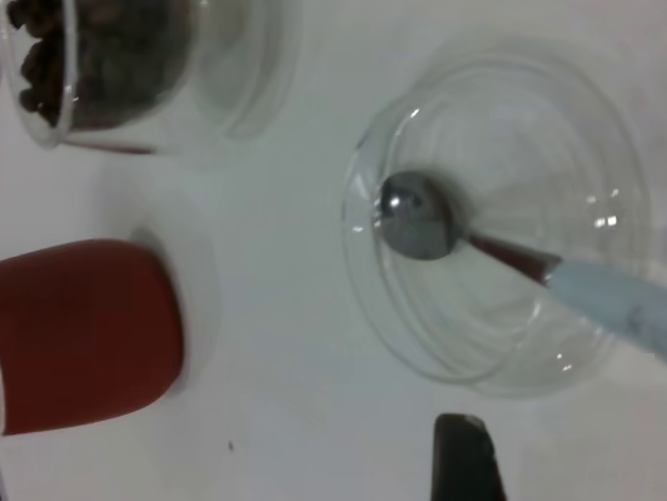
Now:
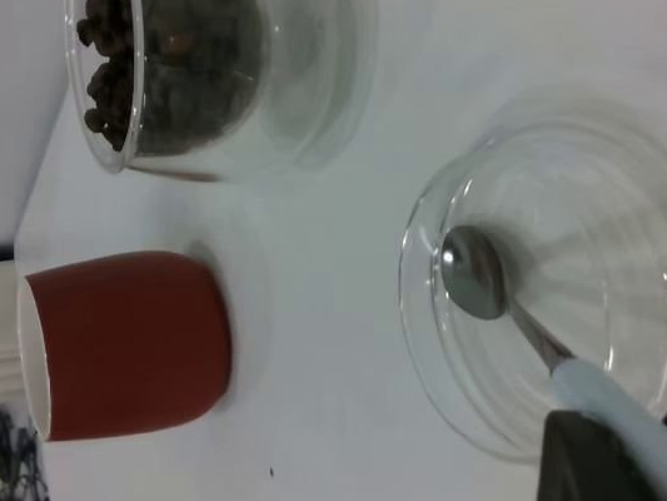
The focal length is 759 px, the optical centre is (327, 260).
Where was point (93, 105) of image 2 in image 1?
[27, 86]
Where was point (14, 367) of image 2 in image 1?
out of view
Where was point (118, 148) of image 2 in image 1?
[53, 124]
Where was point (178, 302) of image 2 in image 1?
[127, 288]
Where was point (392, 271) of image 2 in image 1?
[337, 230]
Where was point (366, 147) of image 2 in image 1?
[302, 111]
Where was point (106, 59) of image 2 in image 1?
[38, 39]
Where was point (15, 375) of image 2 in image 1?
out of view
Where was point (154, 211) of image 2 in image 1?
[97, 203]
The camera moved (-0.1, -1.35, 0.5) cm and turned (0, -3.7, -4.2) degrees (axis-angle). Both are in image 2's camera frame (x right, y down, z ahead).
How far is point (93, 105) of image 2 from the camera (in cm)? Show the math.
Match in image 1: (27, 86)
Lens distortion: small
With the camera's turn undone = (27, 86) rotated by (0, 3.7, 4.2) degrees = (95, 71)
Parallax in y = 71 − 105 = -34 px
Pixels from centre = 71 − 260 = -189 px
Depth = (focal length × move down − pixels from centre × move ahead) / parallax = (759 × (-1.35) − (-189) × 0.5) / (-34) = (-1024.65 − (-94.5)) / (-34) = -930.15 / (-34) = 27.4 cm
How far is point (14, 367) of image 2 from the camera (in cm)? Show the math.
Match in image 1: out of view, so can't triangulate
Depth by eye ≈ 96.2 cm
